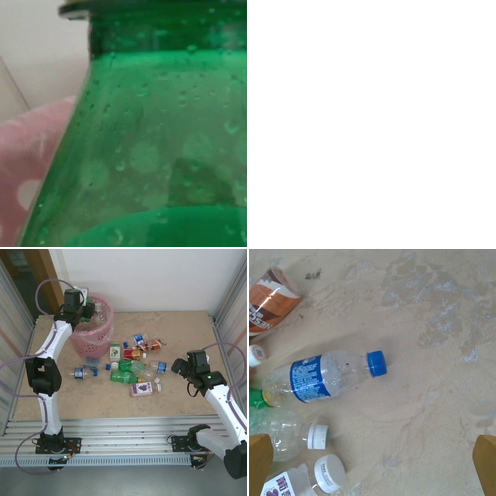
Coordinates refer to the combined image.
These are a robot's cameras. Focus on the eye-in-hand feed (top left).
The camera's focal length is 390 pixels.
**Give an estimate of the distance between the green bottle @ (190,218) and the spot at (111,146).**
1.8 cm

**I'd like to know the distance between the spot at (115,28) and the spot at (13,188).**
8.5 cm

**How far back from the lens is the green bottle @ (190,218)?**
5.6 cm

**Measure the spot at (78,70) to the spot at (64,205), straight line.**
28.3 cm

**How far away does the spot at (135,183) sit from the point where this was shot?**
6.0 cm

